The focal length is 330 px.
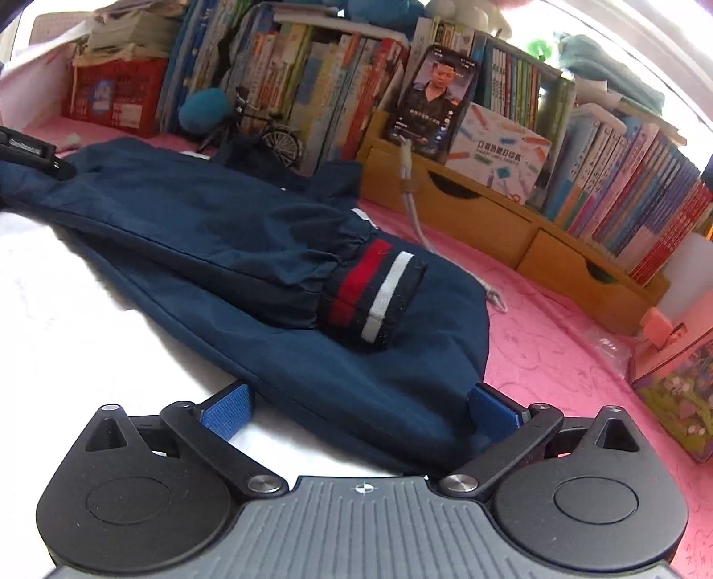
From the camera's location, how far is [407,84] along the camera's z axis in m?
0.399

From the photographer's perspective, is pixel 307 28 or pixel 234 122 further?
pixel 234 122

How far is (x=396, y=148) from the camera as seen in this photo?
40.3cm

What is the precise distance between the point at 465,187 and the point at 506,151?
85 mm

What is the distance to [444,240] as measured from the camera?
424mm

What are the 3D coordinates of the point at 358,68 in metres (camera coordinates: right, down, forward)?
(-0.008, -0.330, 0.377)

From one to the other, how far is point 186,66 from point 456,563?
59.0 cm

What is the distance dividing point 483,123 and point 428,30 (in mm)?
167

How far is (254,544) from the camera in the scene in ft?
0.132

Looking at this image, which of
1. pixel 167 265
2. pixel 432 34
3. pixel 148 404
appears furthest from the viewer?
pixel 432 34

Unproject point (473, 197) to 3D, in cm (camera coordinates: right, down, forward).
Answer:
(15.2, -15.2, 43.0)

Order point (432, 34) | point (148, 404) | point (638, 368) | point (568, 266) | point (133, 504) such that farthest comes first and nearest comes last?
point (568, 266) > point (432, 34) > point (638, 368) > point (148, 404) > point (133, 504)

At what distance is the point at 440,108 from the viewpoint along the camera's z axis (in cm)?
38.6

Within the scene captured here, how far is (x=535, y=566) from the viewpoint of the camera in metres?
0.033

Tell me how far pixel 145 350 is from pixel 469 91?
18.31 inches

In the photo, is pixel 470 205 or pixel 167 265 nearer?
pixel 167 265

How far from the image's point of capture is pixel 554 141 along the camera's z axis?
1.293ft

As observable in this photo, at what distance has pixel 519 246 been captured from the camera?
448mm

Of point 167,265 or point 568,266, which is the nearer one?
point 167,265

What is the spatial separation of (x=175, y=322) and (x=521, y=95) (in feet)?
1.623

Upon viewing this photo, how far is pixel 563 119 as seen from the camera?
37.5 cm

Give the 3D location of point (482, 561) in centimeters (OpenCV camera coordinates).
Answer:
(1.8, 3.8, 3.7)

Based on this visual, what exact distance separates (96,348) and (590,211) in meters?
0.592
